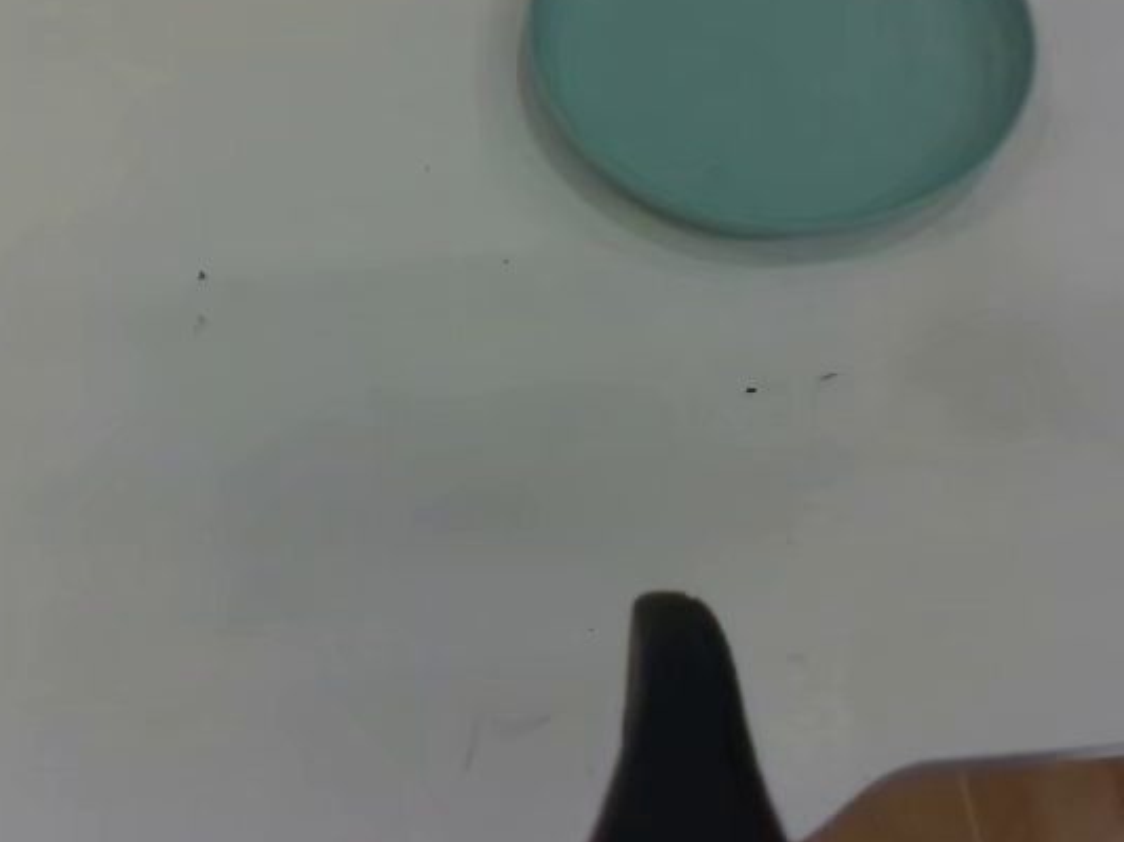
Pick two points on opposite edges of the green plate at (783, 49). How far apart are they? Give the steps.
True size ≈ 19.7 cm
Edge pixels: (528, 54), (1034, 54)
Size in pixels = 1034 - 528 = 506 px
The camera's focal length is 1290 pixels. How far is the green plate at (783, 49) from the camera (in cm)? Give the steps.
Depth = focal length · true size / size in pixels = 1290 · 19.7 / 506 = 50.2 cm
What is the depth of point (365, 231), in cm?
50.3
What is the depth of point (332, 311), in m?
0.487
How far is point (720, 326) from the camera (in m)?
0.478
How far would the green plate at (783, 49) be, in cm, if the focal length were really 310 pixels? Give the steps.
Depth = focal length · true size / size in pixels = 310 · 19.7 / 506 = 12.1 cm
